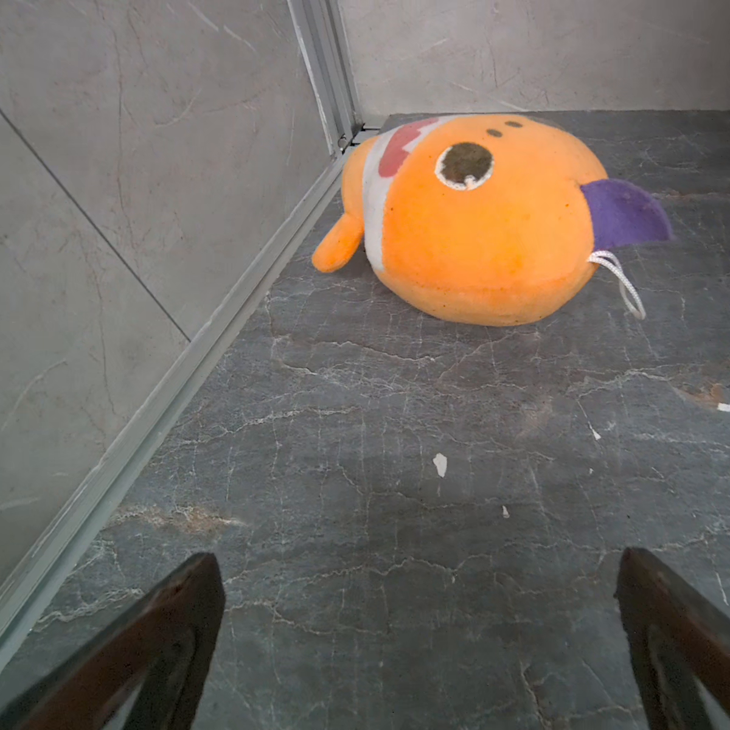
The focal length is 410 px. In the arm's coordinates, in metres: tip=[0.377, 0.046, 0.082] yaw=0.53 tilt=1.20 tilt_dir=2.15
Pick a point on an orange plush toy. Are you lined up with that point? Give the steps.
Orange plush toy: at (479, 239)
Going straight down, the gripper lands at: (444, 637)
Gap right in the picture ~ 0.026 m
Gap up in the picture ~ 0.112 m
Picture right, in the arm's axes = (cos(yaw), sin(yaw)) = (cos(0.53), sin(0.53)) = (0.863, 0.506)
Picture up, in the arm's axes = (-sin(yaw), cos(yaw)) = (-0.506, 0.863)
Move = gap right * picture right + gap up * picture up = 0.026 * (0.863, 0.506) + 0.112 * (-0.506, 0.863) = (-0.034, 0.110) m
Goal = tip + move = (0.377, 0.046) + (-0.034, 0.110) = (0.343, 0.156) m
Distance to move = sqrt((-0.034)**2 + 0.110**2) = 0.115 m
Lined up (within 0.02 m)? 0.115 >= 0.02, so no
